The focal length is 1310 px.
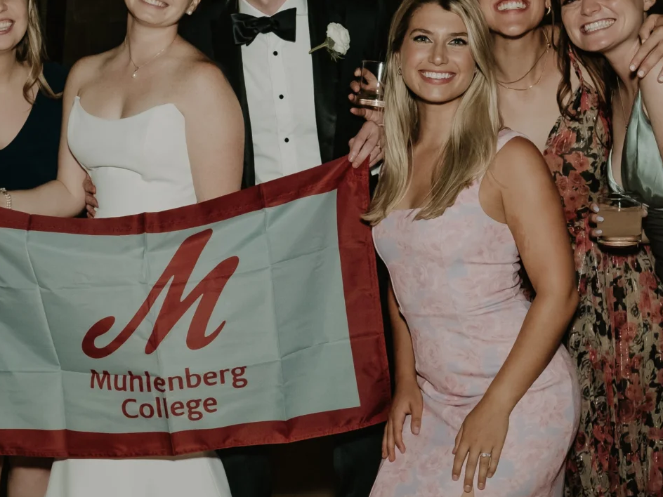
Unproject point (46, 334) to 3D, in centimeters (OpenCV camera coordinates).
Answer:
(-67, 20, 302)

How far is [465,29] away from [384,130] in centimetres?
29

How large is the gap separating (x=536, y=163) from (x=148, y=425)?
1032 mm

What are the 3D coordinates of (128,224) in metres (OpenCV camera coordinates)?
(-0.46, -0.05, 2.96)

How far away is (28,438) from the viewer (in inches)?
119

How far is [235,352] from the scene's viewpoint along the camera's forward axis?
9.85 ft

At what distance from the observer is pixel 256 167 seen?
342cm

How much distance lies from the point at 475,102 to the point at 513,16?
436 millimetres

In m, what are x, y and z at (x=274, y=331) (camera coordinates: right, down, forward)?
(-0.13, 0.19, 3.02)

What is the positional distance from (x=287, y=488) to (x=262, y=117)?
2.04 metres

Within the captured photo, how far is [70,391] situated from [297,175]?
2.37ft

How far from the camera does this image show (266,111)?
11.1 feet

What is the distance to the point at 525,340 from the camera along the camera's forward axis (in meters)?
2.74

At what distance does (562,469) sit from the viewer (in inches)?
114

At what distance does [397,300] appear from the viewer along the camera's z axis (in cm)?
303

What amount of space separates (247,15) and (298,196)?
0.58 meters

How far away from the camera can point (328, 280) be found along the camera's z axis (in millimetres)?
3036

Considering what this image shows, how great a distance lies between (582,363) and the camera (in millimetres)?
3220
